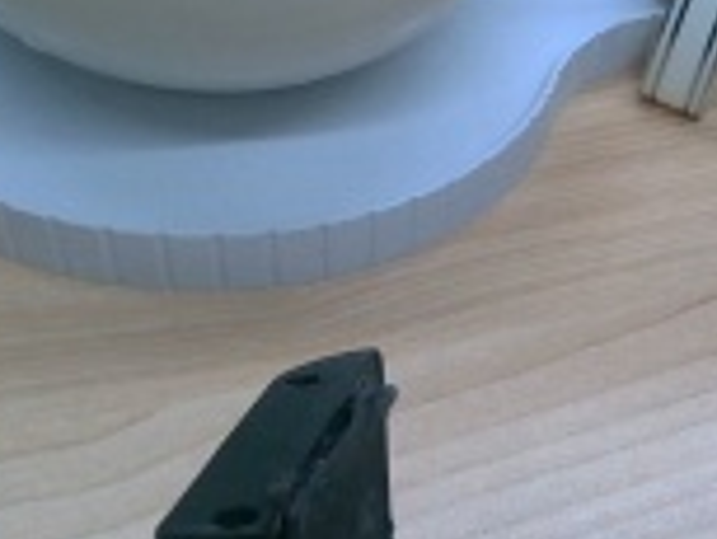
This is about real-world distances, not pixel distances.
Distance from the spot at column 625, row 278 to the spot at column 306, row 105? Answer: about 0.080 m
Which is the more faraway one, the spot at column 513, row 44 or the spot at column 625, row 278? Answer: the spot at column 513, row 44
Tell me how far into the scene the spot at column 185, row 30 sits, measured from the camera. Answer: about 0.193 m
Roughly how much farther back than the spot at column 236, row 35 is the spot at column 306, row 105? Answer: about 0.041 m
